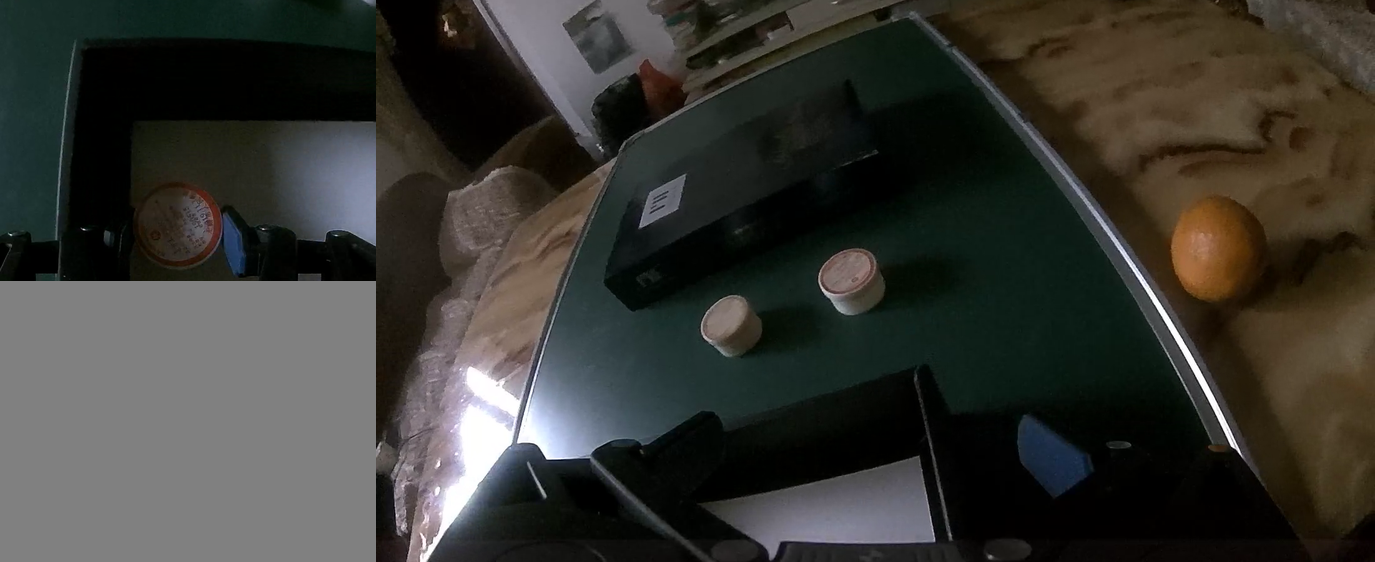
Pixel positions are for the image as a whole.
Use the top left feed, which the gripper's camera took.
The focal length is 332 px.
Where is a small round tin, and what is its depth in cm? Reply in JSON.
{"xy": [177, 225], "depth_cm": 13.5}
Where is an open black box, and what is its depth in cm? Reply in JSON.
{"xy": [257, 80], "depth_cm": 16.5}
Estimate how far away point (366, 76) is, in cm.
16.3
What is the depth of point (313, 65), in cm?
15.5
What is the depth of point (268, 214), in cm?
17.7
